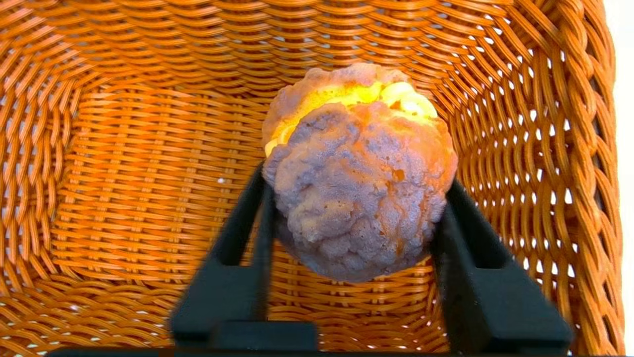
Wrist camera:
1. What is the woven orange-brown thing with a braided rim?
It is a wicker-style basket.
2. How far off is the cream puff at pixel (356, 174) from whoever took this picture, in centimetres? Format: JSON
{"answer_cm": 10.4}
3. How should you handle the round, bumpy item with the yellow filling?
Hold it gently by its sides, without squeezing hard, so it isn't crushed and the filling stays in.
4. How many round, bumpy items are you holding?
You are holding one round, bumpy item.
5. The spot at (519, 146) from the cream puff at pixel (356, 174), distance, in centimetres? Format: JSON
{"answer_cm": 7.7}
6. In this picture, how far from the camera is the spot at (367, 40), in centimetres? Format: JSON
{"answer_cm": 15.7}
